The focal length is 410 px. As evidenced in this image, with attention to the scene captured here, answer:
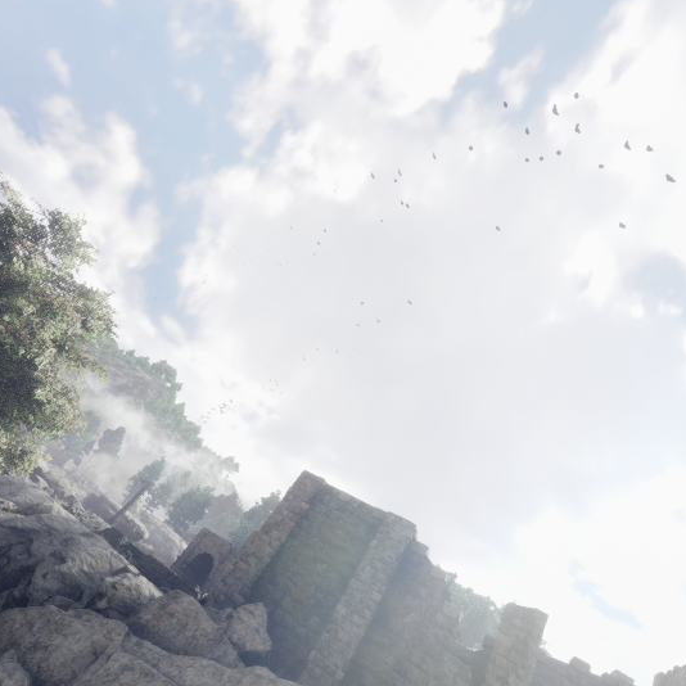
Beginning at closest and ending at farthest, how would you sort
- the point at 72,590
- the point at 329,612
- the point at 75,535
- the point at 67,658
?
the point at 67,658 → the point at 329,612 → the point at 72,590 → the point at 75,535

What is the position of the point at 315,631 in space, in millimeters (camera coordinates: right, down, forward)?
(-955, 10650, 14670)

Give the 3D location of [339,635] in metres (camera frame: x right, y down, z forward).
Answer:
(-0.06, 10.48, 14.19)

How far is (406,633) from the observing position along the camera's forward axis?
1412 centimetres

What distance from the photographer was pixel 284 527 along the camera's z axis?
1770 centimetres

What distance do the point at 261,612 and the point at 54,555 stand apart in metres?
10.4

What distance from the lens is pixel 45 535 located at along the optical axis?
791 inches

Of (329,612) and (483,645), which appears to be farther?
(483,645)

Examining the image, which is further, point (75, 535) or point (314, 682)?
point (75, 535)

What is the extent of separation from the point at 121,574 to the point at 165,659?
6341 millimetres

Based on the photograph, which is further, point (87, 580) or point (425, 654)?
point (87, 580)

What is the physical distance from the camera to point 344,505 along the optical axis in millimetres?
18177

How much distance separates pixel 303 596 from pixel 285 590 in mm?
796

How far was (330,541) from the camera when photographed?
17.1 m

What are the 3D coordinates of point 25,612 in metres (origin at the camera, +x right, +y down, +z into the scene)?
(-10.40, 8.94, 13.69)

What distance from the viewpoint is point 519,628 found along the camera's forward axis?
43.8 feet

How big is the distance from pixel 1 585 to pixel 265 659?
11.9 metres

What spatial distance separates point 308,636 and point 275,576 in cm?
267

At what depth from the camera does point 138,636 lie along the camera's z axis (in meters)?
13.3

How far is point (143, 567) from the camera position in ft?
69.4

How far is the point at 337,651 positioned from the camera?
45.4 feet

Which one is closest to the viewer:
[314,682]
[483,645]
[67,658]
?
[67,658]

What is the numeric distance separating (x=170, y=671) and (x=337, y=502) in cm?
865
